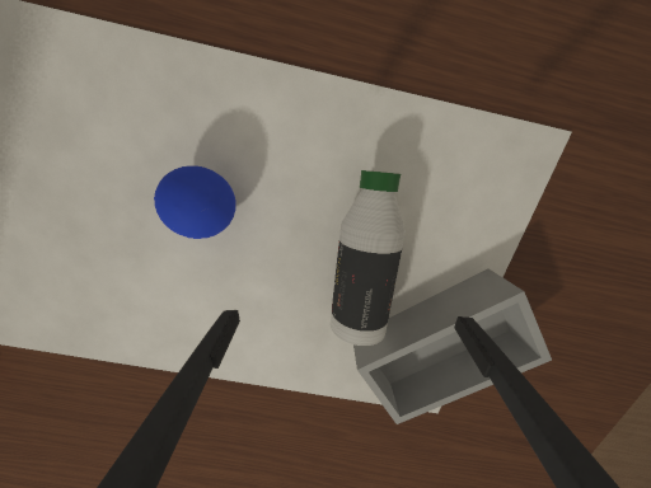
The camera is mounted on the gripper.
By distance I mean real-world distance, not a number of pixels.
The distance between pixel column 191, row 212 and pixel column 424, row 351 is 26.0 centimetres.
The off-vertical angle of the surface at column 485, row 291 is 0 deg.
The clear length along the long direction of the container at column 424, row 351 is 14.0 centimetres.
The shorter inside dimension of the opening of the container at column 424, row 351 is 6.6 centimetres.
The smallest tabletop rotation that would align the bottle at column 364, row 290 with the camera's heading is 4 deg.
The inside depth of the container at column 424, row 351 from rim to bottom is 3.8 centimetres.
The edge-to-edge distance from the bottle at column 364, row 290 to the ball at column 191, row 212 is 8.7 centimetres.
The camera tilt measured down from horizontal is 72 deg.
